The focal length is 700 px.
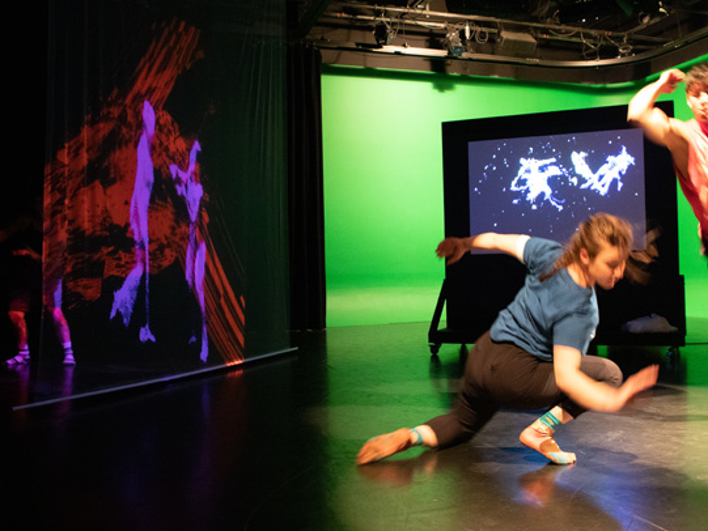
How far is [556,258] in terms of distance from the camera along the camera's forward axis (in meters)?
2.39

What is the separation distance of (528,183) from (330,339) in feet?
9.26

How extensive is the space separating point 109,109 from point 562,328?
3.16 m

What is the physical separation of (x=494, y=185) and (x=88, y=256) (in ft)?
11.5

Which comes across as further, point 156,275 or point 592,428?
point 156,275

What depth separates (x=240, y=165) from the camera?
561 centimetres

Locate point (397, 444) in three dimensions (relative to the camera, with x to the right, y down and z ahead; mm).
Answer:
(165, 676, 2658)

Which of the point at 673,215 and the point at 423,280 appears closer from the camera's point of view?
the point at 673,215

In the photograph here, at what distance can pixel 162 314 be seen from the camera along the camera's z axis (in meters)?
4.78

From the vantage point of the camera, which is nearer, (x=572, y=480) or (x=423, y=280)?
(x=572, y=480)

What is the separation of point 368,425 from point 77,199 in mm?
2114

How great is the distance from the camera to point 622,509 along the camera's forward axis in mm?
2083

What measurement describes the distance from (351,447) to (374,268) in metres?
6.63

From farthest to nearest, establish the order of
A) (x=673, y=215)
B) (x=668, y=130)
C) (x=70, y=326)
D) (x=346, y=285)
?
(x=346, y=285)
(x=673, y=215)
(x=70, y=326)
(x=668, y=130)

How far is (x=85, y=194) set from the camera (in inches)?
164

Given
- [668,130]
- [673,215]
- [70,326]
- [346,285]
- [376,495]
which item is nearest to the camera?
[376,495]

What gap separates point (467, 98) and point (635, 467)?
26.8 ft

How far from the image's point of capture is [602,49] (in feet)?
33.5

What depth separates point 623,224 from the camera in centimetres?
227

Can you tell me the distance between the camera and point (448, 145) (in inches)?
253

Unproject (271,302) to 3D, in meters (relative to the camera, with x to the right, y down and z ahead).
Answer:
(-0.70, 0.32, 6.10)

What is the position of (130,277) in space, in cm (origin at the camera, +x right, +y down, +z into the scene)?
(-137, 8, 445)

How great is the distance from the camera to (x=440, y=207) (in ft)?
32.3
